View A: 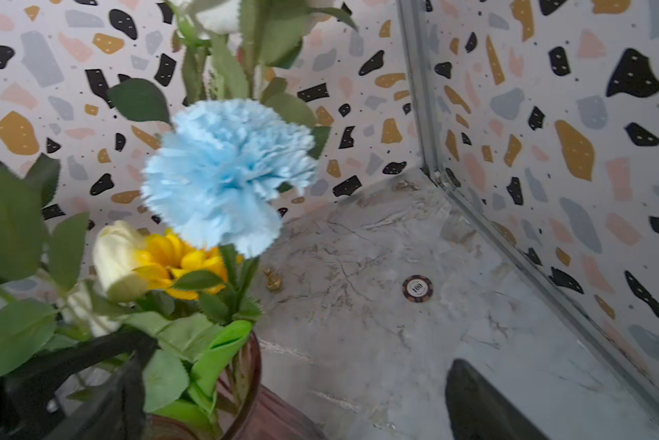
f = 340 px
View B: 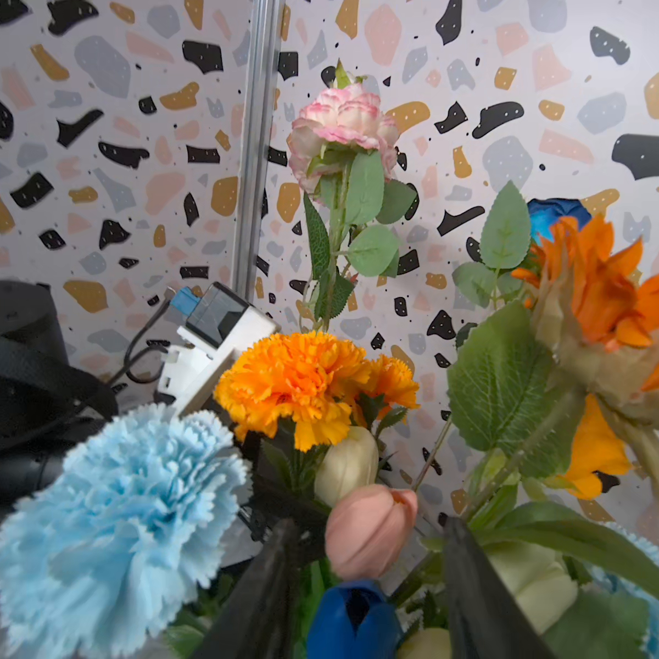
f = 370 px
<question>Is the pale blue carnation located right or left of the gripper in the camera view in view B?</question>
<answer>Left</answer>
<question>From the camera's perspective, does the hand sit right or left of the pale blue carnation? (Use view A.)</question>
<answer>Right</answer>
